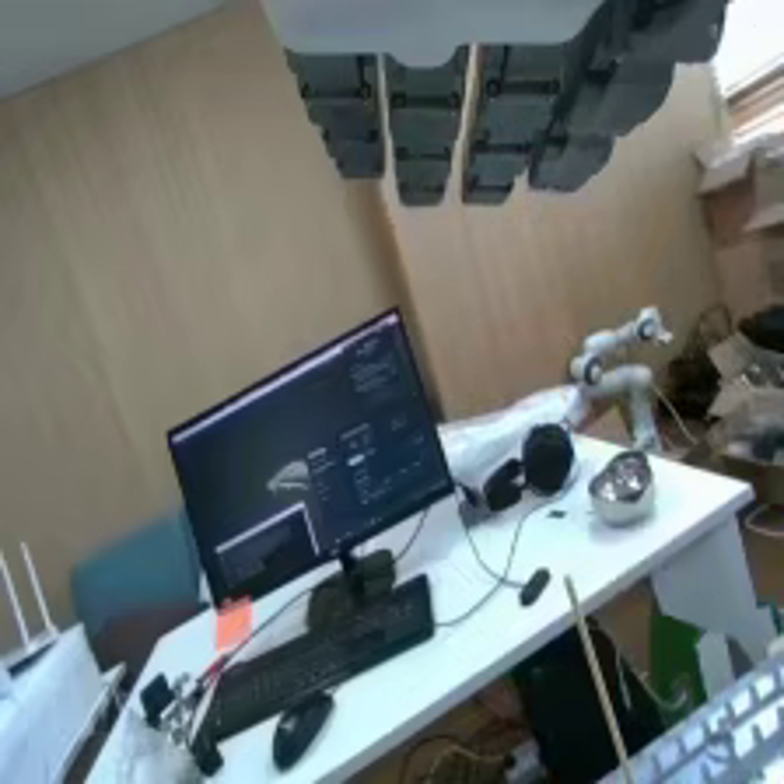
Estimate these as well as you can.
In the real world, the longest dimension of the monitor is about 52.7 centimetres.
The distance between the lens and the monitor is 101.5 centimetres.
